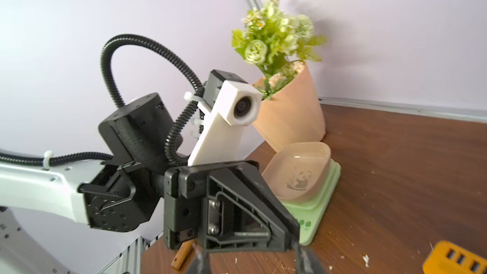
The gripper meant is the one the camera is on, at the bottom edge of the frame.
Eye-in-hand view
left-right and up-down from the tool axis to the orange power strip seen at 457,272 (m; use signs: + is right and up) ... [+0.22, -0.15]
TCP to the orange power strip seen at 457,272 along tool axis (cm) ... 10
